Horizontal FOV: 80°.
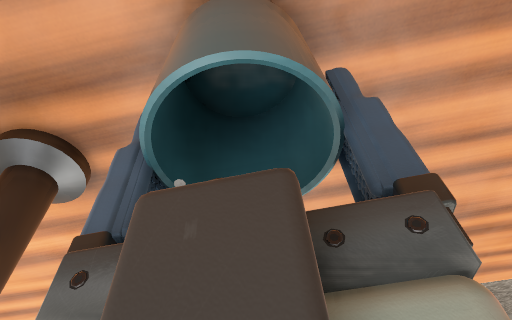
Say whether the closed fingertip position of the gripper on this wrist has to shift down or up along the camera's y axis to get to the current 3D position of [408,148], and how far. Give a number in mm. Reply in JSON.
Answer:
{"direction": "down", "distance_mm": 21}

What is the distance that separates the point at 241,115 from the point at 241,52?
97 mm

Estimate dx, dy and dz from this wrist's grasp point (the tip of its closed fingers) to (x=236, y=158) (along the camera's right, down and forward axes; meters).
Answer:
(-0.006, 0.024, 0.006)

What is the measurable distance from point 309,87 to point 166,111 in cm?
6.8

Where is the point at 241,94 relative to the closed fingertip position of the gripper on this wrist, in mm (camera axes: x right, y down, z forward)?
(-4, -14, 23)

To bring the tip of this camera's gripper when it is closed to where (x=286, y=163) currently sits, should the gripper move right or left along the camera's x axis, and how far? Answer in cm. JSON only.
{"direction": "right", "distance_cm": 1.9}

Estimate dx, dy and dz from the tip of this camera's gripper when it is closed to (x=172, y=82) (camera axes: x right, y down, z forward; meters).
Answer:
(-0.021, 0.000, -0.061)

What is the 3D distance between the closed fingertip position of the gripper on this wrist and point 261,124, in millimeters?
26

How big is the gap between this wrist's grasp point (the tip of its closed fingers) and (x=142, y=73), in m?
0.082

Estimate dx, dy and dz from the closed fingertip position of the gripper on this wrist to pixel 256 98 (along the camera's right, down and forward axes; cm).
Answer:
(0.5, -1.2, 2.5)

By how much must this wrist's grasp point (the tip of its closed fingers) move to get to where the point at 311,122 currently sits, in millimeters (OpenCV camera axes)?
(30, 7, -12)

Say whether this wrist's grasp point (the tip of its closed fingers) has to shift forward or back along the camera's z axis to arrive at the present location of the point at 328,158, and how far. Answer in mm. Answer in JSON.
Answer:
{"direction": "back", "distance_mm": 34}

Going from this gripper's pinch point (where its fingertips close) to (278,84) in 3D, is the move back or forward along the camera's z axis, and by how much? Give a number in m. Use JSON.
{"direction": "forward", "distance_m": 0.020}

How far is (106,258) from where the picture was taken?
0.077m

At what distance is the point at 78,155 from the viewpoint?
22.9 cm

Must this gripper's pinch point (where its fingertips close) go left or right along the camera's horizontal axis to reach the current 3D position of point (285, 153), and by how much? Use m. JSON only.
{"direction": "right", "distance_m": 0.019}

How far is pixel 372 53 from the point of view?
0.194m

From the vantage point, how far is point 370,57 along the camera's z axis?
0.195 metres

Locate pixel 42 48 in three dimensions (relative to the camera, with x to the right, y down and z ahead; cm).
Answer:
(-12.5, -6.5, 18.0)

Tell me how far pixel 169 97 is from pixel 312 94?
0.216 ft
